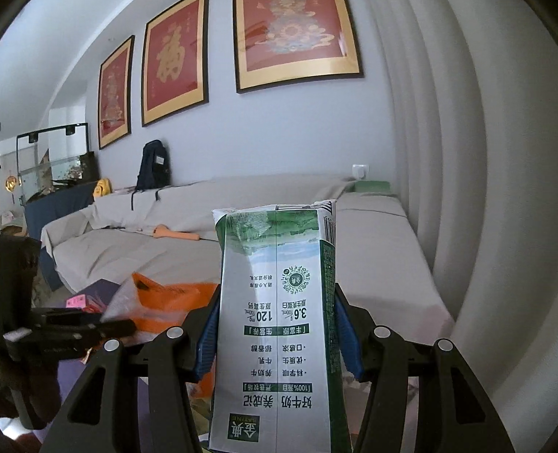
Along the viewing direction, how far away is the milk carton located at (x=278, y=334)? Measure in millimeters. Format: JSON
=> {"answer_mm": 91}
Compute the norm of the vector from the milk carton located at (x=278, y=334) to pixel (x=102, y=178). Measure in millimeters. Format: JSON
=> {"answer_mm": 2736}
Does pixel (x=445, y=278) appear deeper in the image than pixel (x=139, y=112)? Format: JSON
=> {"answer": false}
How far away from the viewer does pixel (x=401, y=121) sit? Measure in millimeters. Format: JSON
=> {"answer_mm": 675}
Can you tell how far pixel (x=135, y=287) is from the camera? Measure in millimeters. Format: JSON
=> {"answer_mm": 209}
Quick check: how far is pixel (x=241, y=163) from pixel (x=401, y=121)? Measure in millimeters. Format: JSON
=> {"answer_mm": 900}
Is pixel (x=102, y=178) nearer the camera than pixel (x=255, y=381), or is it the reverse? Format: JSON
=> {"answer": "pixel (x=255, y=381)"}
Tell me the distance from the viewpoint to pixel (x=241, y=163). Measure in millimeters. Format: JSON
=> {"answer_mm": 1279}
